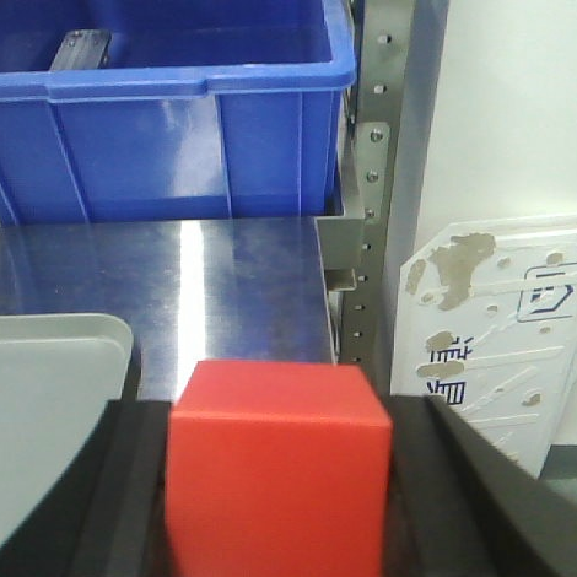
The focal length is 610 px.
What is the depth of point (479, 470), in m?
0.084
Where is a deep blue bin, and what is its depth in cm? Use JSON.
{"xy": [206, 119], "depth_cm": 49.7}
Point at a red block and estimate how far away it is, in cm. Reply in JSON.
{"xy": [275, 484], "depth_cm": 8.8}
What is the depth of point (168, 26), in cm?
80.8
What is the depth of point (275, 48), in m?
0.775
